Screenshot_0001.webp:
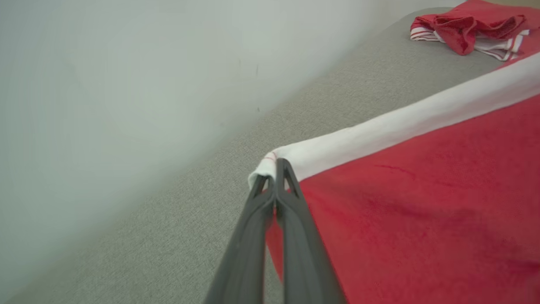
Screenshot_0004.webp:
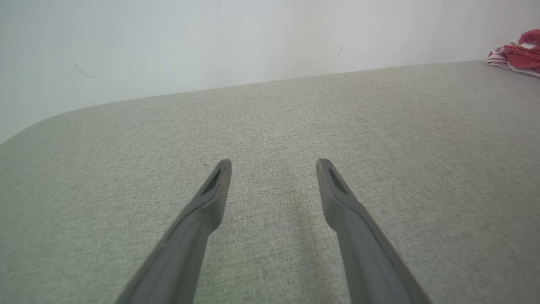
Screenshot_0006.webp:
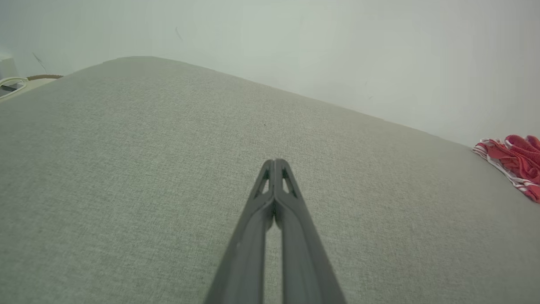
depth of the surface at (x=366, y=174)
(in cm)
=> 26.1 centimetres
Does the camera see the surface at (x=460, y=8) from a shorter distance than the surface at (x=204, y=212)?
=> no
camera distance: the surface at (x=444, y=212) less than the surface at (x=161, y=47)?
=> yes
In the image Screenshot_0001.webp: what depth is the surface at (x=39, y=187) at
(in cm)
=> 27.0 centimetres
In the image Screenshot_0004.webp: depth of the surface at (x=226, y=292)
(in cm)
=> 10.2 centimetres
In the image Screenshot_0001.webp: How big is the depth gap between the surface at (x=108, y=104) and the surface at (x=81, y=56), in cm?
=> 4.0 centimetres
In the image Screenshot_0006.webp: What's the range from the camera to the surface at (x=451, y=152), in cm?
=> 41.6 centimetres
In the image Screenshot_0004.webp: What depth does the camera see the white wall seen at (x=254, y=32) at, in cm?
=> 44.4 centimetres
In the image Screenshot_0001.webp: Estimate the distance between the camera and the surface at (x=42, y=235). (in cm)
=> 28.7 centimetres
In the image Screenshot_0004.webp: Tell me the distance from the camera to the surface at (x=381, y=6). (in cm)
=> 46.1 centimetres
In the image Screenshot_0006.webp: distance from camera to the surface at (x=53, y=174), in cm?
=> 16.5 centimetres
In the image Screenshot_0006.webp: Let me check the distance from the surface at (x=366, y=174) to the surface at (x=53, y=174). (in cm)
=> 31.2 centimetres
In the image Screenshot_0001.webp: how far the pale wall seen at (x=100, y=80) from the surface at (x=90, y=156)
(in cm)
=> 11.1 centimetres
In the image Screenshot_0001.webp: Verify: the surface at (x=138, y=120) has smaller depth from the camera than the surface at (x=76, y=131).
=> no
